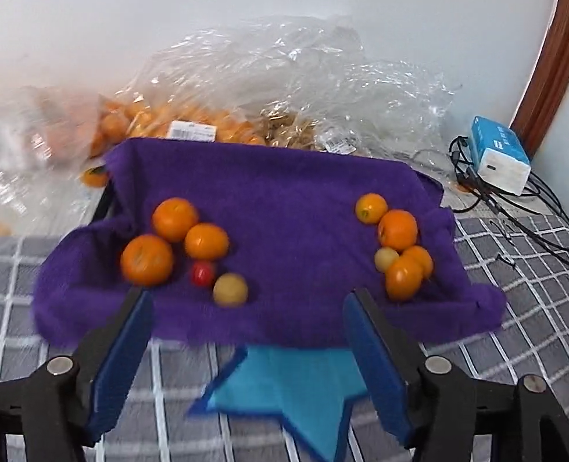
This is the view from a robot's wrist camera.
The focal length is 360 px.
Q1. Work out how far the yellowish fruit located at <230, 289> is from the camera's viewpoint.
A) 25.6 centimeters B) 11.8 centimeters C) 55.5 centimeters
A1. A)

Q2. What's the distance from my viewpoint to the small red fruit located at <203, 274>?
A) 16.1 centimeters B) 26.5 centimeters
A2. B)

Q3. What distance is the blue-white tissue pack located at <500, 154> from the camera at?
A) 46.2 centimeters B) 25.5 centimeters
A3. A)

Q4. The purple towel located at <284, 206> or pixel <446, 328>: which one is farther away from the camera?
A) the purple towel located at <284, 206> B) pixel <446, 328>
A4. A)

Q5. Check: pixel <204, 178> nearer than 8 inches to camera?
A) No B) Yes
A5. A)

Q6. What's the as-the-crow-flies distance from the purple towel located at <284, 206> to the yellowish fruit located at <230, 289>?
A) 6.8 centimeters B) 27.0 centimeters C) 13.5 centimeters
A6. C)

